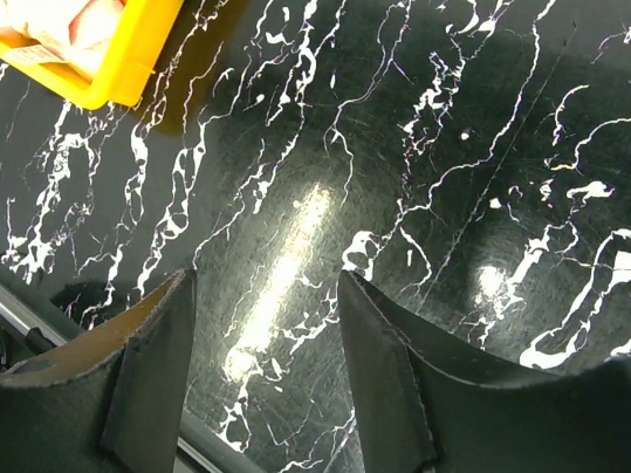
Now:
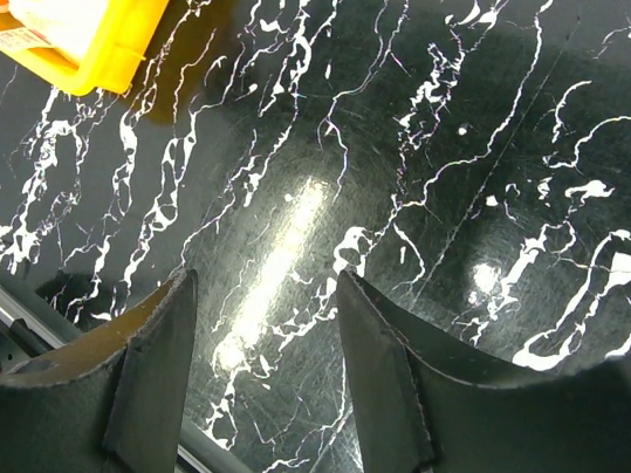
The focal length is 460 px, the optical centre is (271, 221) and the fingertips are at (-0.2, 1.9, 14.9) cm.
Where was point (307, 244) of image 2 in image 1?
[316, 248]
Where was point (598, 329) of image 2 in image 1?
[603, 326]
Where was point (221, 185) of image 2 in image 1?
[231, 193]
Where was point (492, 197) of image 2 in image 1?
[495, 199]
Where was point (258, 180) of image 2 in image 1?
[266, 188]
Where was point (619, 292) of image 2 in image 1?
[623, 289]
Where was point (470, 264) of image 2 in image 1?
[475, 265]
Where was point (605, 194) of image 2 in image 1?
[606, 195]
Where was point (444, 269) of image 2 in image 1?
[451, 270]
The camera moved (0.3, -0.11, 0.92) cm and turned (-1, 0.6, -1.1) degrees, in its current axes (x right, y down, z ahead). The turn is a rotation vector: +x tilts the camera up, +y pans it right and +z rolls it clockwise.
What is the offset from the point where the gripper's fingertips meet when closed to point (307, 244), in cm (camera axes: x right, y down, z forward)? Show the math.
Match in image 1: (316, 248)
Lens distortion: small
Corrected for the turn = (316, 248) rotated by (1, -0.6, 1.1) degrees = (311, 241)
Parallax in x = 311 − 307 = 4 px, too small to triangulate
Depth ≈ 33.3 cm
Right of the camera = (x − centre x) × depth / focal length = (307 − 271) × 33.3 / 460 = 2.6 cm
Down from the camera = (y − centre y) × depth / focal length = (244 − 221) × 33.3 / 460 = 1.7 cm
From the fingertips = (right, down, depth) − fingertips = (2.6, 1.7, 33.3) − (-0.2, 1.9, 14.9) = (2.8, -0.2, 18.4) cm
Between the fingers? no
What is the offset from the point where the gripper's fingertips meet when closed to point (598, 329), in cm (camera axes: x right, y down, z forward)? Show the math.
Match in image 1: (603, 326)
Lens distortion: small
Corrected for the turn = (603, 326) rotated by (1, -0.6, 1.1) degrees = (592, 323)
Parallax in x = 592 − 598 = -6 px, too small to triangulate
Depth ≈ 26.5 cm
Right of the camera ≈ 19.1 cm
Down from the camera ≈ 6.3 cm
From the fingertips = (right, down, depth) − fingertips = (19.1, 6.3, 26.5) − (-0.2, 1.9, 14.9) = (19.3, 4.4, 11.6) cm
Between the fingers? no
